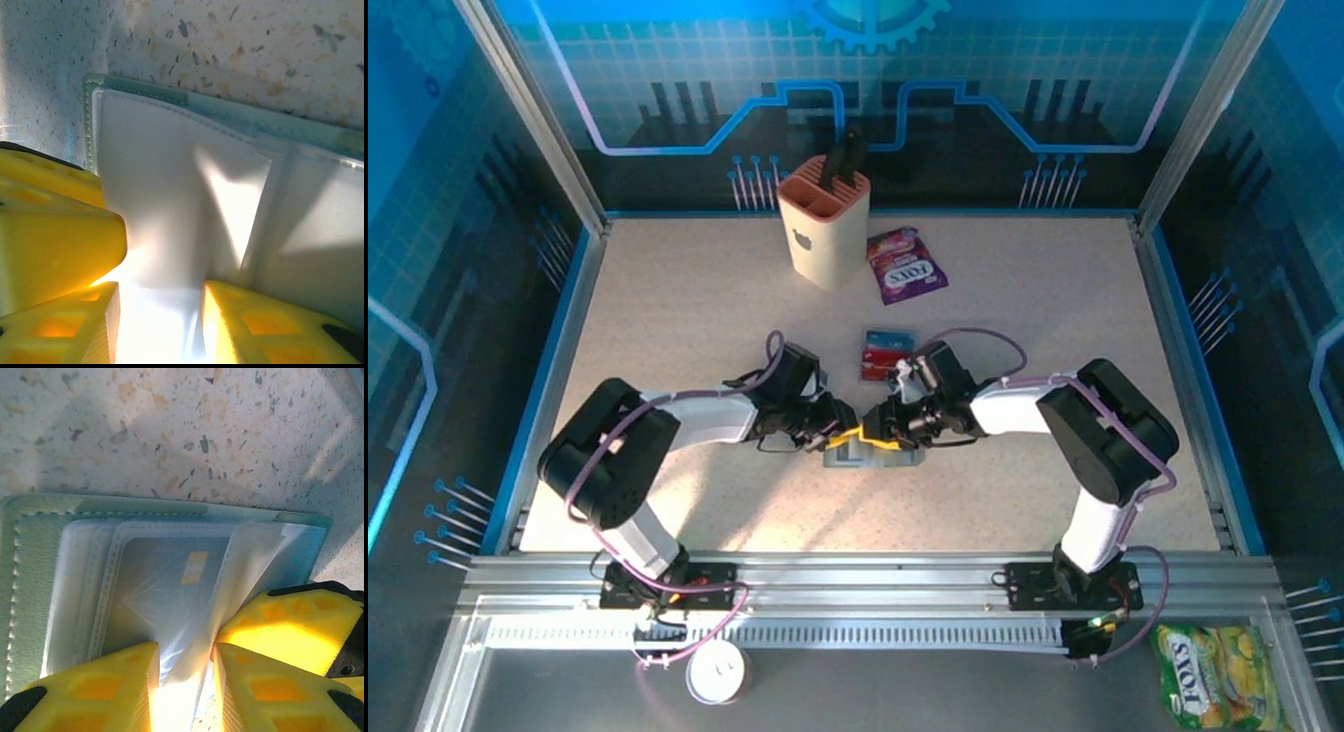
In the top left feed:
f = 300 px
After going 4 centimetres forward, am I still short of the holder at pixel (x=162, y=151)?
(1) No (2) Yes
1
